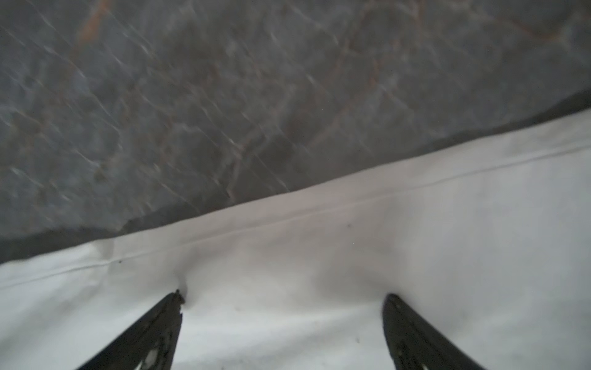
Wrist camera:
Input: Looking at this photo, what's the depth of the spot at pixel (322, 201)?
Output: Approximately 9.3 centimetres.
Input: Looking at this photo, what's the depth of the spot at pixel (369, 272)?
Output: Approximately 9.5 centimetres.
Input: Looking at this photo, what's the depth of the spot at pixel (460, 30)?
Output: Approximately 7.8 centimetres.
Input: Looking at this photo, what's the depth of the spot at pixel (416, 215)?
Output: Approximately 9.0 centimetres.
